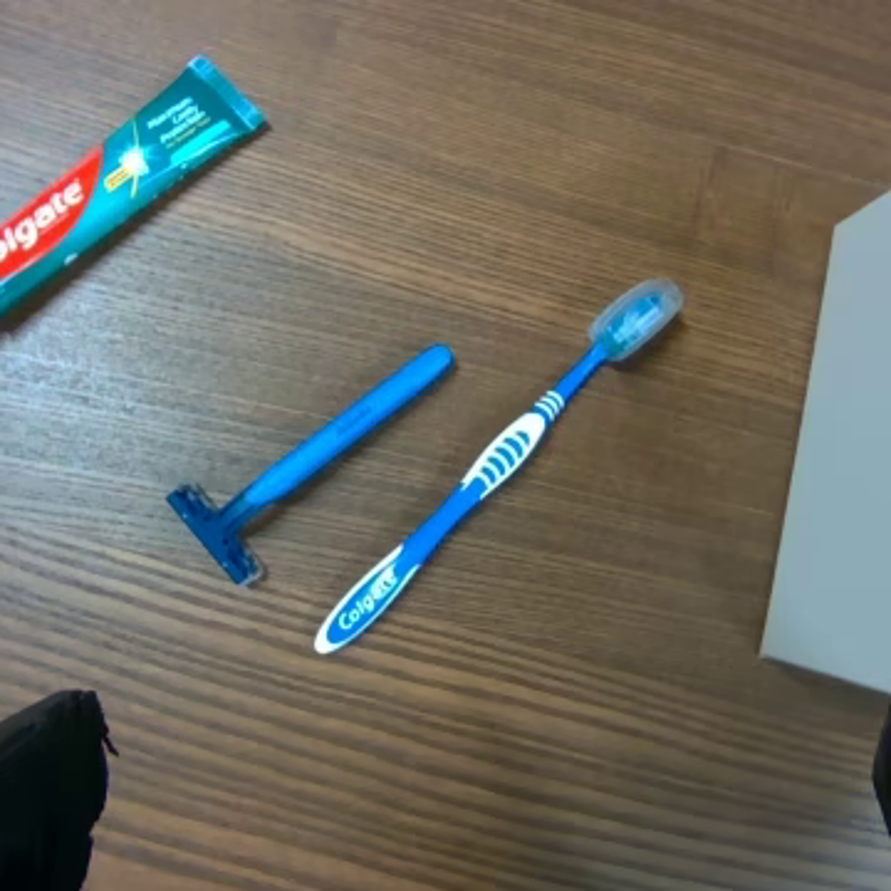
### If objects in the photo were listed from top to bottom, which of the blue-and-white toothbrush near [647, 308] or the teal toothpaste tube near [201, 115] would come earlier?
the teal toothpaste tube

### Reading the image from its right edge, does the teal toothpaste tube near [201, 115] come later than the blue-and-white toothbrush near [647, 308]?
yes

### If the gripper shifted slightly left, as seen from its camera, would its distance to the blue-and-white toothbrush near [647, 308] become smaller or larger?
larger

